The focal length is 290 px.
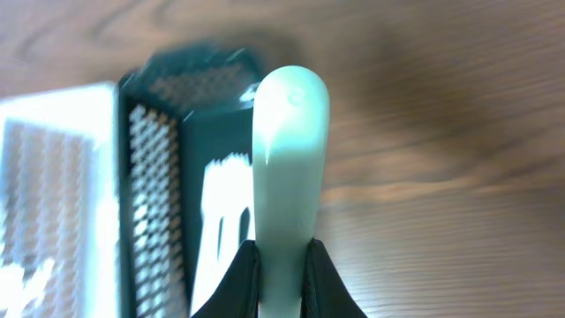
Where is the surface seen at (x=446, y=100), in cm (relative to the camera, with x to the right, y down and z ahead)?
(15.2, -5.3, 26.0)

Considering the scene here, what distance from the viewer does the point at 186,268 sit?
0.926 feet

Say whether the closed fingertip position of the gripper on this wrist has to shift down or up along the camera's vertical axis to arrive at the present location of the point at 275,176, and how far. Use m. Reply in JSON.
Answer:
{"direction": "up", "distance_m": 0.030}

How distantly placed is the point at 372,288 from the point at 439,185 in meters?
0.108

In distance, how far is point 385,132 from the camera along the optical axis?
0.267 metres

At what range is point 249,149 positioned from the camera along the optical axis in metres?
0.284

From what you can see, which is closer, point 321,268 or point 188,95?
point 321,268

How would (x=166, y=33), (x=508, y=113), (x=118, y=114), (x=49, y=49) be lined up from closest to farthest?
(x=118, y=114) → (x=508, y=113) → (x=166, y=33) → (x=49, y=49)

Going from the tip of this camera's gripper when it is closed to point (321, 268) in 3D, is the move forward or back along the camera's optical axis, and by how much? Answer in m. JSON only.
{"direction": "back", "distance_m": 0.025}

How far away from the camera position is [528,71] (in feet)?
0.818

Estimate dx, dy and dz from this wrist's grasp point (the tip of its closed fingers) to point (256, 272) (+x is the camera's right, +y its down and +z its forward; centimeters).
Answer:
(-0.6, -0.6, -2.3)

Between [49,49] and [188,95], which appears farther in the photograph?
[49,49]

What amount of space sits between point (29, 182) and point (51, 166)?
0.95 inches

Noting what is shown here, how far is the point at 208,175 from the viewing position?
28.8cm

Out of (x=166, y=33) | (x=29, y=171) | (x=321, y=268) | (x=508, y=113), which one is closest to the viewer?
(x=321, y=268)

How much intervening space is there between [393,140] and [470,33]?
0.404 feet

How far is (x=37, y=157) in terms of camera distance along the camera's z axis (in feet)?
0.903

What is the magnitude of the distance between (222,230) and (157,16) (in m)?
0.262

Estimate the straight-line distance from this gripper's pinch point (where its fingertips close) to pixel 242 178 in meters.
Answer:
0.188

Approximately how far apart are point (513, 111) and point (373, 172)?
13.0cm

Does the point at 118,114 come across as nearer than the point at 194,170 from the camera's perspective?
Yes

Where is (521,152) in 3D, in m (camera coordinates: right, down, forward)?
(0.206, -0.005, 0.242)

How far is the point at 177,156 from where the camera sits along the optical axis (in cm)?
29.0

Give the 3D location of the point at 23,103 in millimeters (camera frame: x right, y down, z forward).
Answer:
(-221, -47, 245)

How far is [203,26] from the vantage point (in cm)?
32.4

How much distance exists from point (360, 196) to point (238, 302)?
0.732 feet

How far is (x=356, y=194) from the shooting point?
0.266 m
